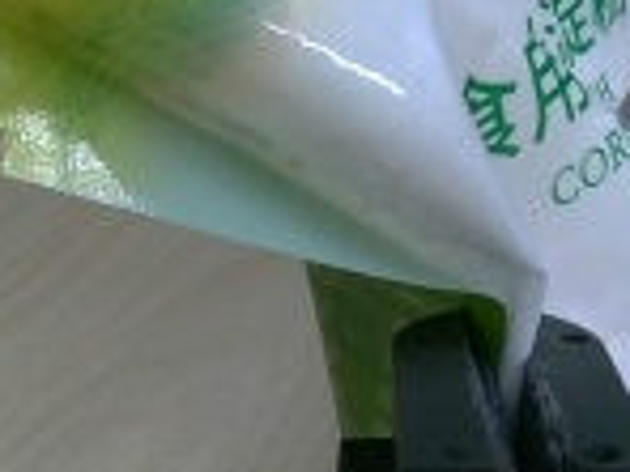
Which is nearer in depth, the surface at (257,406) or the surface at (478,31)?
the surface at (478,31)

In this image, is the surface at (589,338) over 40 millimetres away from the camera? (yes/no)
yes

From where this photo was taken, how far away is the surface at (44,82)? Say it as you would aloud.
eighty-nine millimetres

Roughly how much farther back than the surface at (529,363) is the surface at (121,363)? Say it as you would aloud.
one hundred nine millimetres

